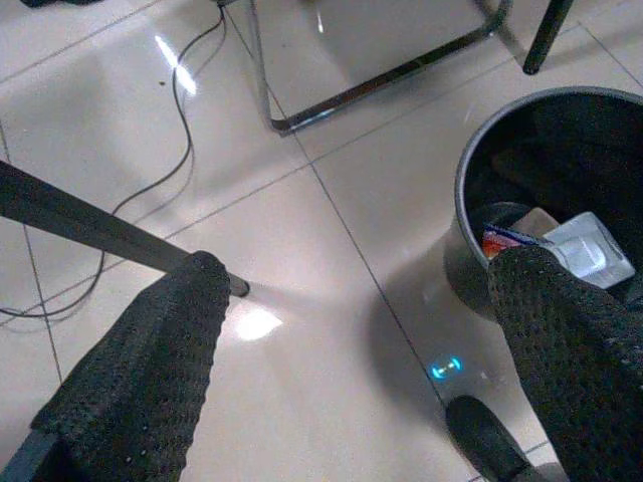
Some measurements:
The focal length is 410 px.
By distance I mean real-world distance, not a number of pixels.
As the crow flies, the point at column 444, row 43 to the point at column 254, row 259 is 57.0cm.
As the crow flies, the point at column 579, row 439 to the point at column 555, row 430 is 0.7cm.
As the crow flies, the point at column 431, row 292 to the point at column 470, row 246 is 27.7cm.
